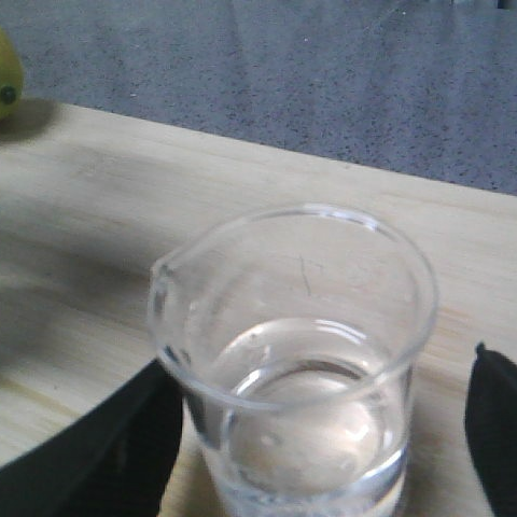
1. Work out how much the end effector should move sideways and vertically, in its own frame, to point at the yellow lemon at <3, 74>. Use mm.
left by 151, then up by 59
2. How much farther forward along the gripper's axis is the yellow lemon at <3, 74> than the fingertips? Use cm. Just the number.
16.4
